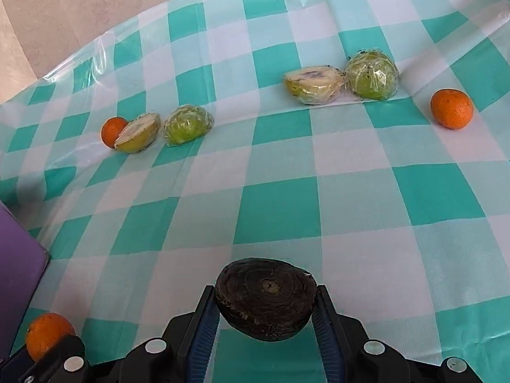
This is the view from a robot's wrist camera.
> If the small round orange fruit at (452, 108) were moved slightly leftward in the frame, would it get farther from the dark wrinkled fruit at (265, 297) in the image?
no
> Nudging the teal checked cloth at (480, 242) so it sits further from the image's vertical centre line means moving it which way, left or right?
right
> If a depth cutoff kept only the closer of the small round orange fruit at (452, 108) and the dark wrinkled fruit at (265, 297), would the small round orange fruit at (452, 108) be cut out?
yes
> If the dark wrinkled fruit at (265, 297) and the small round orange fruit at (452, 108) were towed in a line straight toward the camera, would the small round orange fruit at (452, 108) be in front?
no
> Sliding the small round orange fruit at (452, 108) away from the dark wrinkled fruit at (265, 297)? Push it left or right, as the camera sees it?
right
